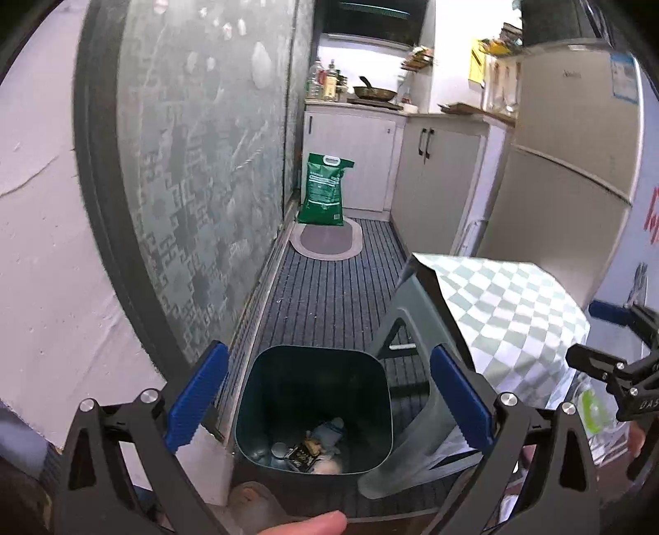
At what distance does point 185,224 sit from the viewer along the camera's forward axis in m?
0.335

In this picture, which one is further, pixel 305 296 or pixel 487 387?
pixel 305 296

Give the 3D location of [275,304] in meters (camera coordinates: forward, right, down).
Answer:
(0.922, -0.193, 0.120)

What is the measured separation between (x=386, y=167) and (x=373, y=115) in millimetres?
336

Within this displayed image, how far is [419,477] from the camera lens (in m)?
0.327

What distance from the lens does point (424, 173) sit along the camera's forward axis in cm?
100.2

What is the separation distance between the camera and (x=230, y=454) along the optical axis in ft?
1.414

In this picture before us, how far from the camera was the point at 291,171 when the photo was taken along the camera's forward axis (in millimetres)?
1472

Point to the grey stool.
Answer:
(408, 329)

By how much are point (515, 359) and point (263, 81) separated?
31.69 inches

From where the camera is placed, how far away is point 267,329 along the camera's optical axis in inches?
32.35

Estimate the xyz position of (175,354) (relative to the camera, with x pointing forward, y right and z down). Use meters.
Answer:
(0.310, -0.224, 0.122)

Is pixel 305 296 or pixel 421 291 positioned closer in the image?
pixel 421 291

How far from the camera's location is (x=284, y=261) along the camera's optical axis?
1.160m

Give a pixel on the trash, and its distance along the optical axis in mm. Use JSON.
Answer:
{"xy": [313, 451], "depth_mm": 463}

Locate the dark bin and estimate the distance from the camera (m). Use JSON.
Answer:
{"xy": [313, 412], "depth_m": 0.546}

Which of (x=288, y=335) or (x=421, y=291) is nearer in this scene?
(x=421, y=291)

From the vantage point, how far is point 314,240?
1340mm

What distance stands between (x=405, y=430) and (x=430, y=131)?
41.70 inches

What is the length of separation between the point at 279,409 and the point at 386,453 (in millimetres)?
306
